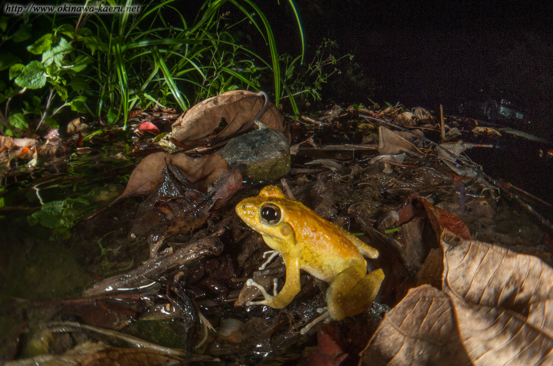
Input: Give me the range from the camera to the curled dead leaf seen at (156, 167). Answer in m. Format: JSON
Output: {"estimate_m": 0.122}
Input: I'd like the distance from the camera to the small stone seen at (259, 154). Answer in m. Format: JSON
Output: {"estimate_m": 0.152}
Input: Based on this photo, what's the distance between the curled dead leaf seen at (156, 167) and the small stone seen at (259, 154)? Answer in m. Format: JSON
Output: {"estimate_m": 0.052}
